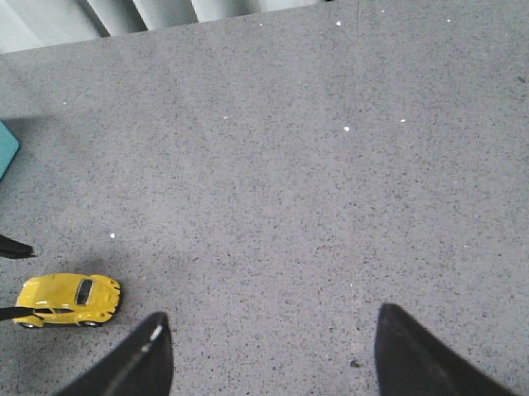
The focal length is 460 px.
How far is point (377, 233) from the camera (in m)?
0.414
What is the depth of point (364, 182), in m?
0.447
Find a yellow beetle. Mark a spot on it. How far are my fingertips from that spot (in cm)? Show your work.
Where the fingertips would meet: at (280, 342), depth: about 11.7 cm
Yellow beetle: at (62, 298), depth: about 41.7 cm
Forward = object depth - fingertip depth = 41.7 - 11.7 = 30.0 cm
Right of the fingertips: about -19.2 cm
Down from the fingertips: about 4.1 cm
Distance = sqrt(forward^2 + right^2 + down^2) = sqrt(30.0^2 + (-19.2)^2 + 4.1^2) = 35.9 cm
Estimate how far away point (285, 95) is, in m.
0.543
